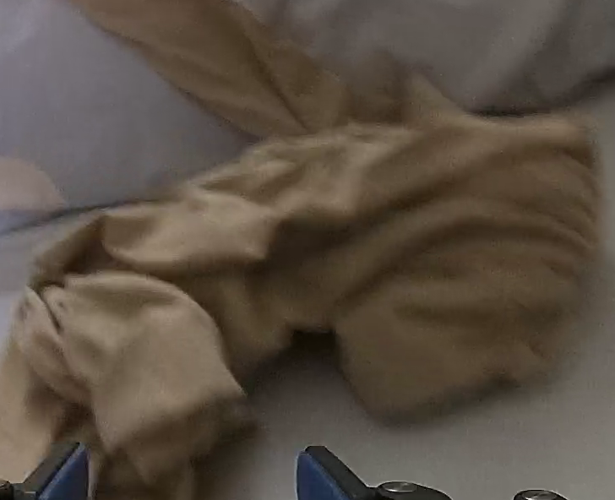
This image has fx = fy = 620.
At what distance from the camera does the spot at column 141, row 139 appear, in metres?
It's about 0.414 m away.
Using depth, how far is the spot at column 438, row 281 from the spot at column 141, row 139, in metres?
Best guess: 0.272 m.
What's the distance between the spot at column 266, row 326 and the spot at column 271, row 25, in metres?
Roughly 0.231 m in a straight line.
Could you estimate how far the spot at column 162, row 281 is from the camera, in metres?
Close to 0.227 m.
Tell me how far into the scene the spot at column 271, row 25 sits, measured from the camera. In metres, please.
The depth is 0.383 m.
Find the depth of the spot at column 266, row 326. In metres, please.
It's about 0.224 m away.
Please report the distance between the lens and the spot at column 438, row 281. In metres, please.
Close to 0.206 m.
